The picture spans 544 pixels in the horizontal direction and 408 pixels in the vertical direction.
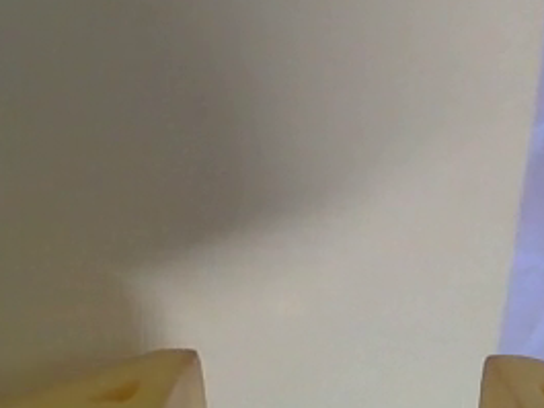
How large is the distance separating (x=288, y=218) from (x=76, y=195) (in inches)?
1.23

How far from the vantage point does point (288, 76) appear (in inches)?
4.03

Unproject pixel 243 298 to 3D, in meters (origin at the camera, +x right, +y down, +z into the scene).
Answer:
(-0.004, 0.012, 0.110)

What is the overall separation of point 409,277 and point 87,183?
6.0 centimetres

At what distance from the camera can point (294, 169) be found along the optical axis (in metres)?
0.108

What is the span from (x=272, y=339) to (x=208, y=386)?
11mm

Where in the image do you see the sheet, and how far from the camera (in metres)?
[146,9], 0.087 metres

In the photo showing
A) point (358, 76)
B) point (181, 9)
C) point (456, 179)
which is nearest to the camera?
point (181, 9)

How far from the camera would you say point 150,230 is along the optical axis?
0.097 meters

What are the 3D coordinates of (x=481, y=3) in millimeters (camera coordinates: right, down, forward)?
(33, -31, 121)

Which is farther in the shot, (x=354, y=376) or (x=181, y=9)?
(x=354, y=376)

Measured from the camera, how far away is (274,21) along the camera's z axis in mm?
98

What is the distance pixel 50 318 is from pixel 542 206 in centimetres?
9.5

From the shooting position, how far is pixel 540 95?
13.9 centimetres

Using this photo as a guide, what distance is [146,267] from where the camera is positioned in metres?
0.099

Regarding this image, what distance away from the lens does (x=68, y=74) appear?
8.5 centimetres

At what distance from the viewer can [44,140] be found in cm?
8.5
